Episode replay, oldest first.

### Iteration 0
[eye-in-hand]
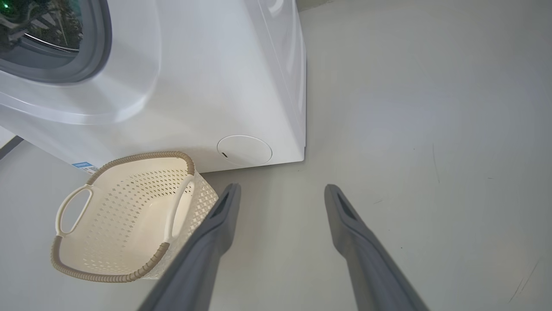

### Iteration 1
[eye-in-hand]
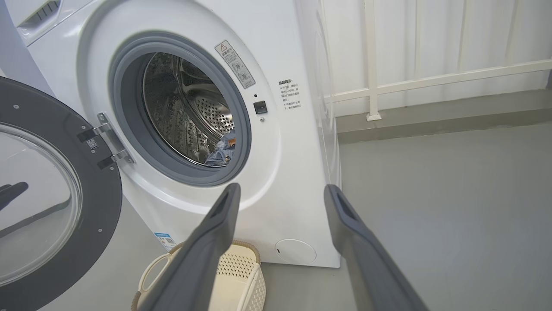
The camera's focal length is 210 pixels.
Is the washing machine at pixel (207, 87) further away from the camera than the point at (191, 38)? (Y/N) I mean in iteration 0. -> Y
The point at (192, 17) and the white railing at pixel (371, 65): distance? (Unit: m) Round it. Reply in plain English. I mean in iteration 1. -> The point at (192, 17) and the white railing at pixel (371, 65) sit about 0.90 m from each other.
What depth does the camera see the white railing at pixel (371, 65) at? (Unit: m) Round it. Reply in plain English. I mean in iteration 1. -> The distance from the camera to the white railing at pixel (371, 65) is 0.99 m.
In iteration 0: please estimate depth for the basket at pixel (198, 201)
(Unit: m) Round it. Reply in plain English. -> In camera coordinates, the basket at pixel (198, 201) has a depth of 0.36 m.
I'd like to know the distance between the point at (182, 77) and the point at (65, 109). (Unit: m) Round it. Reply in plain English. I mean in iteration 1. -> The vector from the point at (182, 77) to the point at (65, 109) has a length of 0.37 m.
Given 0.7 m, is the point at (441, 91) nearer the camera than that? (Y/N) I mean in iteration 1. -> N
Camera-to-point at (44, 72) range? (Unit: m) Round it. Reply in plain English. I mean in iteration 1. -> Relative to the camera, the point at (44, 72) sits at a depth of 0.46 m.
